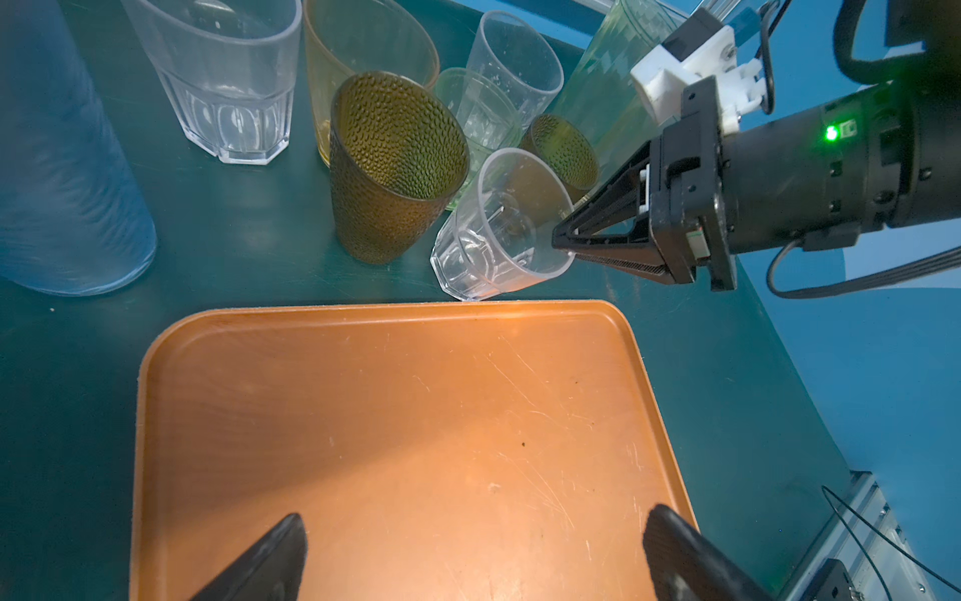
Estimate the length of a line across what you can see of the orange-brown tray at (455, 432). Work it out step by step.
True size ~ 38.5 cm
Edges: (136, 451), (671, 451)
Size in the image = 671 - 136 = 535 px
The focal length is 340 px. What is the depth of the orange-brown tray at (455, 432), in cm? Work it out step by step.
Depth = focal length * true size / size in the image = 340 * 38.5 / 535 = 24.5 cm
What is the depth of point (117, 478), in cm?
16.2
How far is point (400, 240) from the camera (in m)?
0.216
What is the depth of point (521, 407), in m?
0.270
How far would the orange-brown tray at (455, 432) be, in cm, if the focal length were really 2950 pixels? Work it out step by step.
Depth = focal length * true size / size in the image = 2950 * 38.5 / 535 = 212.3 cm
